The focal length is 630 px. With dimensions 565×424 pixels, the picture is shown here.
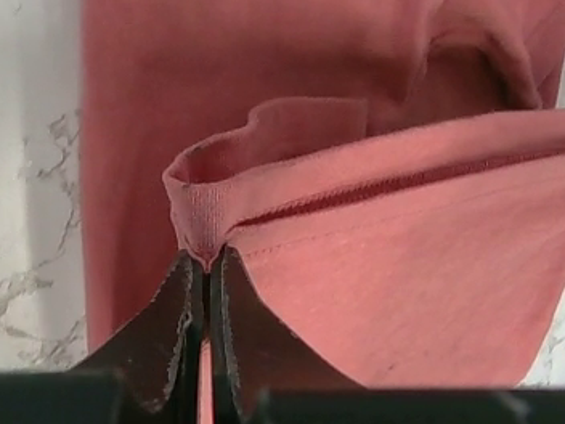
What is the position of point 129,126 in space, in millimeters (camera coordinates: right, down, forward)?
(-45, -25, 182)

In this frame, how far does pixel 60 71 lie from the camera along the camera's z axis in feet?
0.567

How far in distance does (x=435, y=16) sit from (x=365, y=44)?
27 mm

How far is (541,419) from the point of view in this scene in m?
0.035

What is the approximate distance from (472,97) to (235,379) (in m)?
0.210

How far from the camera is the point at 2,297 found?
0.624ft

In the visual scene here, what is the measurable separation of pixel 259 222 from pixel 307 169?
20mm

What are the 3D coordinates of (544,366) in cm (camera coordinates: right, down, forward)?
(17.0, 10.1, 43.4)

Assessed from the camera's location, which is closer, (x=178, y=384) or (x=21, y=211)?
(x=178, y=384)

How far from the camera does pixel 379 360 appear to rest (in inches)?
10.46

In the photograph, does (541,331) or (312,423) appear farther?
(541,331)

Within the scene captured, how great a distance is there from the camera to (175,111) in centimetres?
18.8

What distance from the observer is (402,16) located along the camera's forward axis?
0.679 feet

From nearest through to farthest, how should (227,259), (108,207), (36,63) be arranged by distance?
(227,259) → (36,63) → (108,207)

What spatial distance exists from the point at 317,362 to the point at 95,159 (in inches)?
4.76

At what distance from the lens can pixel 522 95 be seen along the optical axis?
0.266 metres

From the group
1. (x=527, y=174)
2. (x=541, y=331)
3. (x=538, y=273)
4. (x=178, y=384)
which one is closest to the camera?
(x=178, y=384)

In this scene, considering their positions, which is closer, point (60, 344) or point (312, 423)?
point (312, 423)

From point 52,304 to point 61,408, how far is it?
0.597 ft

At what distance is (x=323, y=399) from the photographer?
1.34 inches

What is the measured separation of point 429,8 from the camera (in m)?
0.208

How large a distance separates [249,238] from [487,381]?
20.1 cm

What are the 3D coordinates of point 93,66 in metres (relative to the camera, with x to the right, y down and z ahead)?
(-0.053, -0.041, 0.172)
